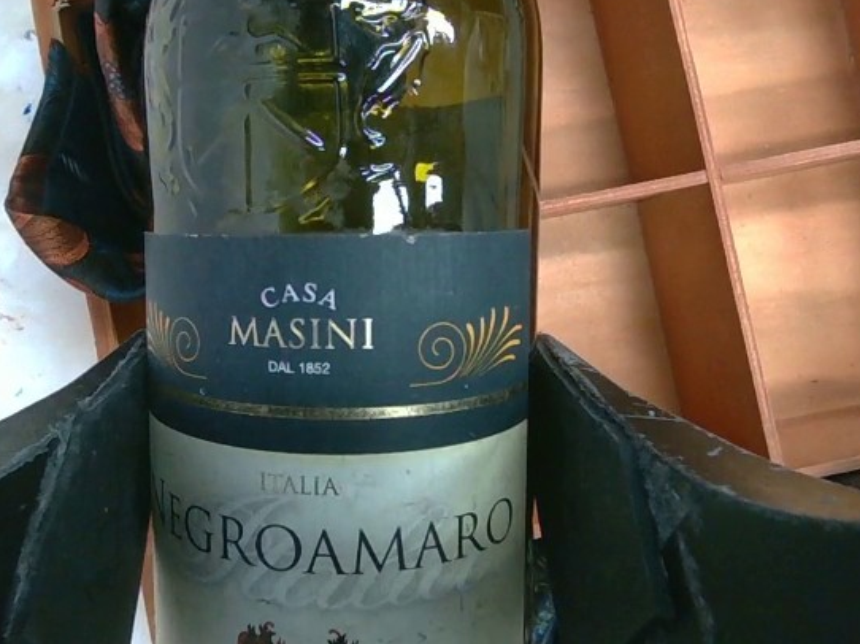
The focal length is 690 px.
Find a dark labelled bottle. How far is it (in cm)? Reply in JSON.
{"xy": [345, 19], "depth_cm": 9.7}
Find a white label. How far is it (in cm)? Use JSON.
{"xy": [326, 549], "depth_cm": 9.5}
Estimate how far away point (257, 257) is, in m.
0.097
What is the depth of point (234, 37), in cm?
10.1
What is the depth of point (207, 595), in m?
0.102
